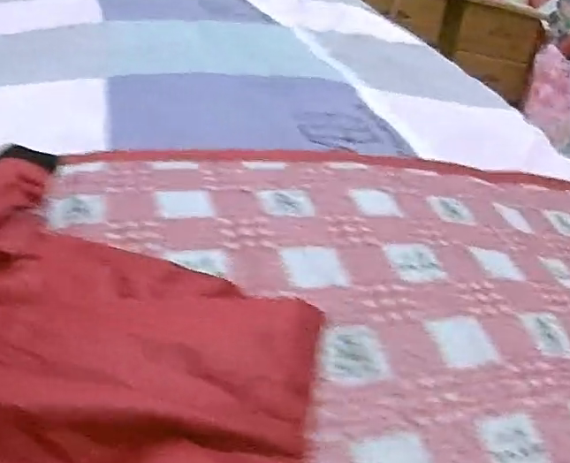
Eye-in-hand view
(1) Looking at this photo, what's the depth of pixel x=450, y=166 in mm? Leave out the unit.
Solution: 543
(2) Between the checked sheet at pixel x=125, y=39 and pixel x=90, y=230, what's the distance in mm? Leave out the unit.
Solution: 491
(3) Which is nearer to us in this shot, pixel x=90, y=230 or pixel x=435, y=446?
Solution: pixel x=435, y=446
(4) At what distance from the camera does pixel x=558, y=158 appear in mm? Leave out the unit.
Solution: 667
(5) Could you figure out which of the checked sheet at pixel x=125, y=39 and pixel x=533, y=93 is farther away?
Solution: pixel x=533, y=93
